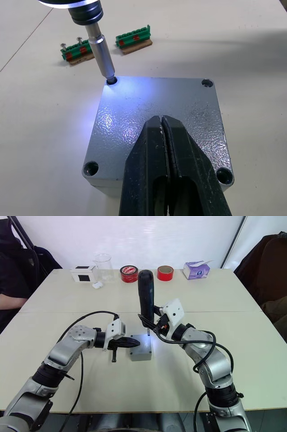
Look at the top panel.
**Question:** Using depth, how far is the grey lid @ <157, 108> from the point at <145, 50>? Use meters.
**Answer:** 0.127 meters

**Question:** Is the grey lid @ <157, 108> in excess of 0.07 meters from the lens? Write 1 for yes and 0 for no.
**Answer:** 1

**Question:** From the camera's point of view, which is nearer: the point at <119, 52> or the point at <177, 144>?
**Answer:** the point at <177, 144>

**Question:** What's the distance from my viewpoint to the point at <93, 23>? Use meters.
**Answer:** 0.086 meters

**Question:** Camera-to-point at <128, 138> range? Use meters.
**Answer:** 0.100 meters

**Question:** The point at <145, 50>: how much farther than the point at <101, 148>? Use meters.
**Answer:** 0.119 meters

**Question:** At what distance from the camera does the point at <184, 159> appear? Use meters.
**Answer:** 0.061 meters

